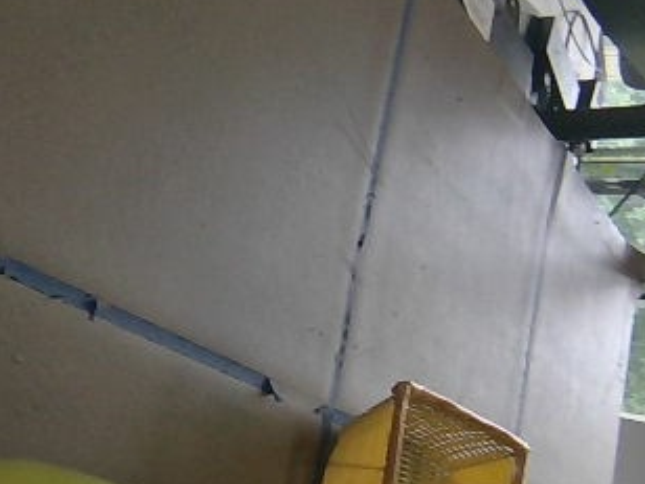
**Along the viewing direction, how far away is the spot at [124, 445]? Tell me briefly.**
Looks like 616 mm.

**Distance between the spot at [124, 445] and the spot at [520, 118] please
Tell me briefly.**
That's roughly 739 mm.

**depth from camera for the spot at [176, 382]
Tell me briefly.**
The depth is 666 mm.

